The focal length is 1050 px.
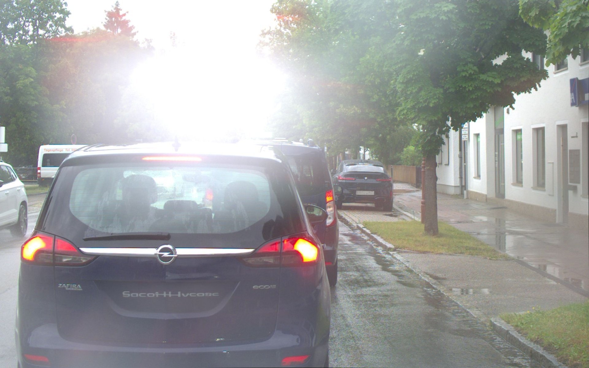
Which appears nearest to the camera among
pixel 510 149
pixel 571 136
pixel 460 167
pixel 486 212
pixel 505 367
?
pixel 505 367

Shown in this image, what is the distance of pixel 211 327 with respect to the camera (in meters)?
5.45

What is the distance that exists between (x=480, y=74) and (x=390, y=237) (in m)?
3.56

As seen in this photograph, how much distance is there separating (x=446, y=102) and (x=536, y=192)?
11.2 metres

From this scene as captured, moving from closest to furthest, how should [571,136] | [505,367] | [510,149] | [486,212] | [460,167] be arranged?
[505,367]
[571,136]
[486,212]
[510,149]
[460,167]

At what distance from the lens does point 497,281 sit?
13630 millimetres

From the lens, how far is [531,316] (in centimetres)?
999

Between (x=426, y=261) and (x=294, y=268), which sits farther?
(x=426, y=261)

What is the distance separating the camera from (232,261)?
5.61 m

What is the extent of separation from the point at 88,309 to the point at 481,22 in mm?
14660

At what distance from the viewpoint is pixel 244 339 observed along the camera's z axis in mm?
5495

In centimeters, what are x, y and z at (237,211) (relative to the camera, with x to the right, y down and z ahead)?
(-29, 16, 549)

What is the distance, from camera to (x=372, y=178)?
3314cm

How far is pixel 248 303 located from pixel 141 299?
56cm

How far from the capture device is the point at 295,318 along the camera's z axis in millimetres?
5502

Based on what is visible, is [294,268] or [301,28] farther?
[301,28]

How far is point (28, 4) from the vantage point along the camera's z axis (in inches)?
1874

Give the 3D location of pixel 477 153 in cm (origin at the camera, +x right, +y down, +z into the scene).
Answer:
(702, -102, 3998)

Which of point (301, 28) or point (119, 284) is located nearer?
point (119, 284)

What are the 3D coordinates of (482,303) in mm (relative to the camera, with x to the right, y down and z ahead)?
(2079, 1347, 11534)

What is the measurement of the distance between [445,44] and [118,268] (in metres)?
14.8

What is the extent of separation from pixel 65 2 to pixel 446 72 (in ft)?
105

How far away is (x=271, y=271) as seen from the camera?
5.55m
